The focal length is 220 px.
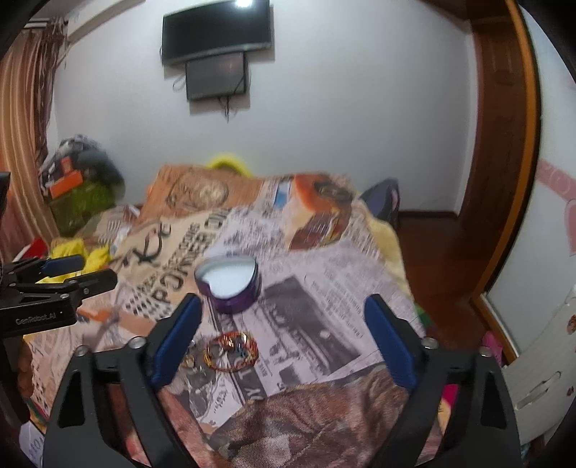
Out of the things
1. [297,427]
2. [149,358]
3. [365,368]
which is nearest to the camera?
[149,358]

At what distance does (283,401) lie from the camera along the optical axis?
175 mm

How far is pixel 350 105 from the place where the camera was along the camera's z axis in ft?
4.135

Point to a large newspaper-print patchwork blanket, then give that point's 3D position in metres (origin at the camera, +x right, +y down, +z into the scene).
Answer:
[317, 273], at (0.059, 0.057, 0.352)

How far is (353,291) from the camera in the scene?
0.313 meters

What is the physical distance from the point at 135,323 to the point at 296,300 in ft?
0.749

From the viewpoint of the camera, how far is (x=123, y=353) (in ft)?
0.199

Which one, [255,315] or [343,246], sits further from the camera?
[343,246]

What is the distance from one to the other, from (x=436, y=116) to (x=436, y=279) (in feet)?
4.115

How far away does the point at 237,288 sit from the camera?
307 mm

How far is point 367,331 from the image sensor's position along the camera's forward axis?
0.251 m

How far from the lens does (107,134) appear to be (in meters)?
1.235

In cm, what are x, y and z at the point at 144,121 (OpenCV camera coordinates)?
(-99.1, -85.5, 123.8)

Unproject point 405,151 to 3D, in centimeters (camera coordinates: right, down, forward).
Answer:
(95.8, -67.0, 142.3)

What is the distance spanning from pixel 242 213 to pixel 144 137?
4.545ft

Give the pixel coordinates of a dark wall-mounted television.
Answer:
(215, 30)

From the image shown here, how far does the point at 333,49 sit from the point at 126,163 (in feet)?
5.690

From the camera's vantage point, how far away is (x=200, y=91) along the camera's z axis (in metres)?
1.123

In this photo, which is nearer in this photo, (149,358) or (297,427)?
(149,358)

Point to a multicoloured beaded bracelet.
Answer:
[232, 351]
